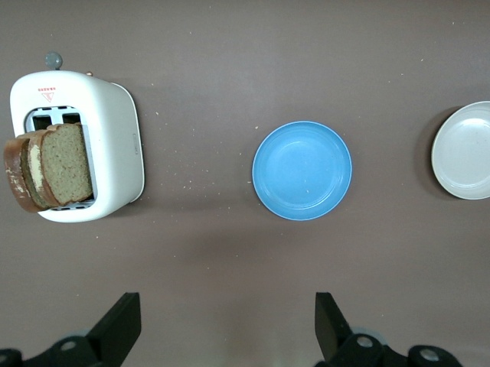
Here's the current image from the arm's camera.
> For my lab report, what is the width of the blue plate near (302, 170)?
My estimate is 19.9 cm.
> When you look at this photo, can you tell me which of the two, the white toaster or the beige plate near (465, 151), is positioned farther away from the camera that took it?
the beige plate
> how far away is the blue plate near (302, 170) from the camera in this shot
The blue plate near (302, 170) sits about 60.3 cm away.
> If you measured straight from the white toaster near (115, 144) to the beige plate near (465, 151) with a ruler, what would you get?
Just about 67.0 cm.
